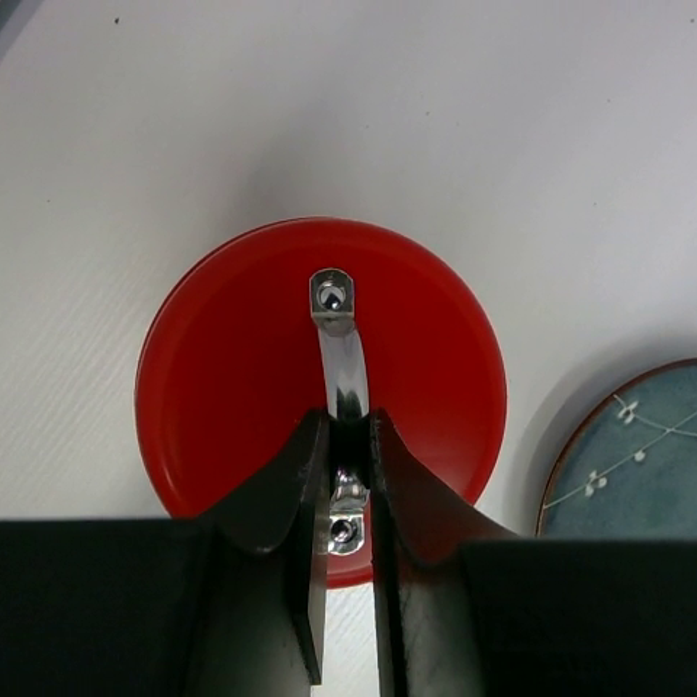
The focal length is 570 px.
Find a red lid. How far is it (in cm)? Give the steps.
Location: (230, 366)
Opposite edges: (138, 373), (500, 354)
Apparent size = √((500 − 138)² + (373 − 354)²) = 362 px
Actual size ≈ 10.8 cm
Depth = focal length × actual size / apparent size = 570 × 10.8 / 362 = 17.0 cm
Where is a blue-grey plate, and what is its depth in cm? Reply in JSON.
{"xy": [689, 453], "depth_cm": 35.0}
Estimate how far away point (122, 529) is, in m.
0.035
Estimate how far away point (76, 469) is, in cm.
30.3
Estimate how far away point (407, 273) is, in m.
0.166
